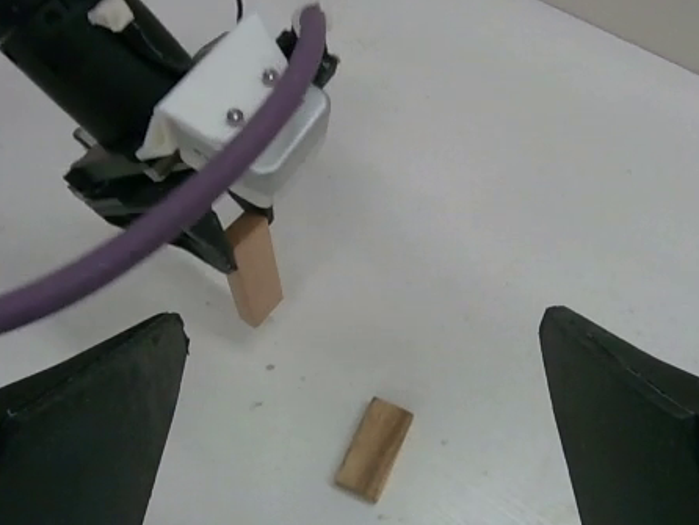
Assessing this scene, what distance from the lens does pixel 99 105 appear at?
0.26 meters

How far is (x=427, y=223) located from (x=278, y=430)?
19.8 cm

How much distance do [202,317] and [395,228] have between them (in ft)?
0.54

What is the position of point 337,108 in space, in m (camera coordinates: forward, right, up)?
(0.566, -0.010, 0.141)

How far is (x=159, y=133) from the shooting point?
22.1 centimetres

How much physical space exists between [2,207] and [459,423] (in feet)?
1.31

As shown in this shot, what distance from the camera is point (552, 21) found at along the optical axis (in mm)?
630

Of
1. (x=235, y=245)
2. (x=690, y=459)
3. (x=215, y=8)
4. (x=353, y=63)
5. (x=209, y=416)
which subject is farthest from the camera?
(x=215, y=8)

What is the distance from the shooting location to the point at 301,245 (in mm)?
489

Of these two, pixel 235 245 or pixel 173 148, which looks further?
pixel 235 245

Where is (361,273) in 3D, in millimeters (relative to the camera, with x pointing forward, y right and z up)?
(475, 9, -8)

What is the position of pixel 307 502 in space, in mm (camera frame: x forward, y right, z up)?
(390, -25, -149)

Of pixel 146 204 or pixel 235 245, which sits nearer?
pixel 146 204

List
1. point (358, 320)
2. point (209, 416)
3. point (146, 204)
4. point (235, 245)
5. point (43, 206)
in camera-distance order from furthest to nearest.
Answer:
point (43, 206) → point (358, 320) → point (209, 416) → point (235, 245) → point (146, 204)

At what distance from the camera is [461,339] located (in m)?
0.45

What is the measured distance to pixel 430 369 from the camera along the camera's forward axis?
43.4 centimetres

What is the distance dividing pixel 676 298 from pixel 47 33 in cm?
44.2

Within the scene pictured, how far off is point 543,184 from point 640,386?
45.2 centimetres

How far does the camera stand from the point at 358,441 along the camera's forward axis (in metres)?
0.40

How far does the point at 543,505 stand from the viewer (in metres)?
0.39

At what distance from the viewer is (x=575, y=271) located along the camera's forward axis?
472 mm

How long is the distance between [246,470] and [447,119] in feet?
1.12
